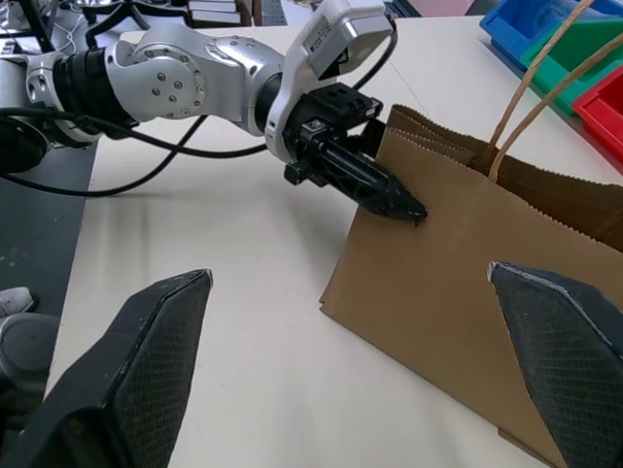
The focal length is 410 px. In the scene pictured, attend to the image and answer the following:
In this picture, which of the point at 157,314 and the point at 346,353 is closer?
the point at 157,314

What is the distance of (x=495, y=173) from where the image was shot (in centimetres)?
20.0

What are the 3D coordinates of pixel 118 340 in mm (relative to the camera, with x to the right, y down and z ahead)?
(-31, 17, 66)

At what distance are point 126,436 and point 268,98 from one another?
24.7 centimetres

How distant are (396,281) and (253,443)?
0.134 metres

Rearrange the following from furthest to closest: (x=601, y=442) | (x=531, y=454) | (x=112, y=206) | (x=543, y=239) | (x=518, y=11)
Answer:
(x=518, y=11), (x=112, y=206), (x=531, y=454), (x=543, y=239), (x=601, y=442)

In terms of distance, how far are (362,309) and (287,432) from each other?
0.307 feet

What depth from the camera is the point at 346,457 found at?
250 millimetres

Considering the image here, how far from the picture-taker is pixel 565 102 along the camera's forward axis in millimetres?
551

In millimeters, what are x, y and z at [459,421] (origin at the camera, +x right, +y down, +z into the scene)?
(100, 126, 269)

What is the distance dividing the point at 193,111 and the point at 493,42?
55.4 cm

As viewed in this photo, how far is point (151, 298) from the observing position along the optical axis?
0.252ft

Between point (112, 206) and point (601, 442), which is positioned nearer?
point (601, 442)

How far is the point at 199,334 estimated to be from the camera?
0.309 ft

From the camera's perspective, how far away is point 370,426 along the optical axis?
26.3cm

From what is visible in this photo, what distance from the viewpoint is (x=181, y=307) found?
0.082 m

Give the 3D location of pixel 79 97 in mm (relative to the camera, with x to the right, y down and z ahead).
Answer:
(-166, -98, 290)

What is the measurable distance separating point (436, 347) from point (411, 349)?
0.019 meters

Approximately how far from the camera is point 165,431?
72 mm

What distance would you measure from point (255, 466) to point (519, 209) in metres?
0.207

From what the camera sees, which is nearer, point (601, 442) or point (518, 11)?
point (601, 442)

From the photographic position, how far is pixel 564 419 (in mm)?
73

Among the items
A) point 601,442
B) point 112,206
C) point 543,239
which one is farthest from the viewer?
point 112,206
